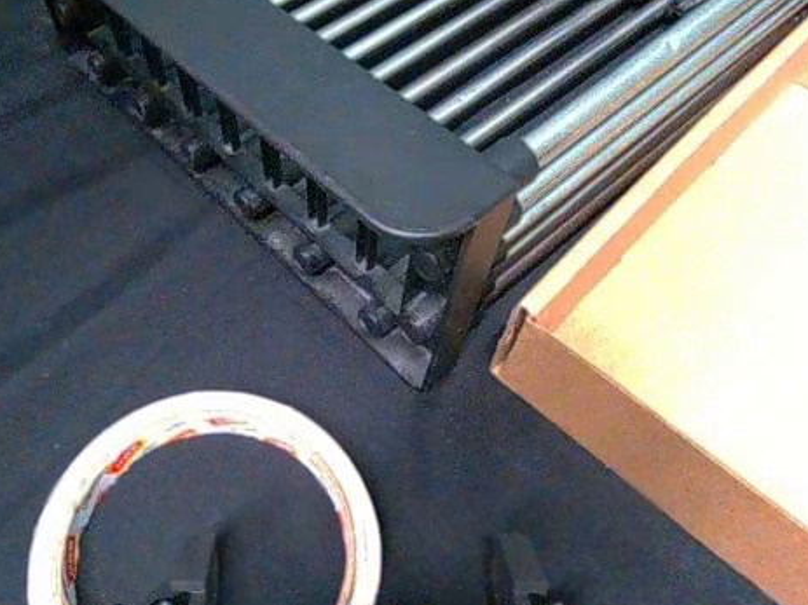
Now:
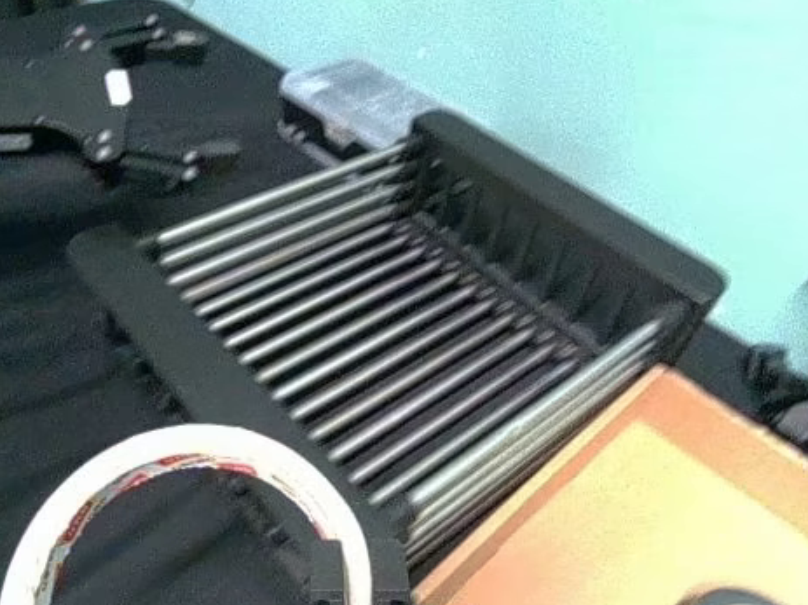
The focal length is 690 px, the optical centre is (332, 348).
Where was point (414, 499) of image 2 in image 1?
[532, 144]
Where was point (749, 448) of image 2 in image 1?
out of view
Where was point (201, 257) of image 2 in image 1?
out of view
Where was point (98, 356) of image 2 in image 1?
[49, 68]
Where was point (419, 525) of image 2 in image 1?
[530, 204]
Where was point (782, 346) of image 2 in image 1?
out of view
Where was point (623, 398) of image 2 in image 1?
[799, 31]
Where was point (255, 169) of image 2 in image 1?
out of view
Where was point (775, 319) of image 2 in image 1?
out of view
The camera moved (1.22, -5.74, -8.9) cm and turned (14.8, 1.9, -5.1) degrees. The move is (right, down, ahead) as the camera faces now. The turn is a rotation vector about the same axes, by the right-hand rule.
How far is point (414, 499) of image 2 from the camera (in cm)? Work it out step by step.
Same point in image 1: (532, 144)
Lens distortion: small
With the camera's turn undone = (532, 144) rotated by (-14.8, -1.9, 5.1) degrees = (509, 345)
Parallax in y = 345 - 499 = -154 px
Pixels from centre = 345 - 348 = -3 px
Depth = (focal length · move down - pixels from centre · move ahead) / parallax = (690 · (-5.74) - (-3) · (-8.9)) / (-154) = (-3960.6 - 26.7) / (-154) = -3987.3 / (-154) = 25.9 cm
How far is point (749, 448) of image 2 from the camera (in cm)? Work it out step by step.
Same point in image 1: out of view, so can't triangulate
Depth ≈ 35.0 cm
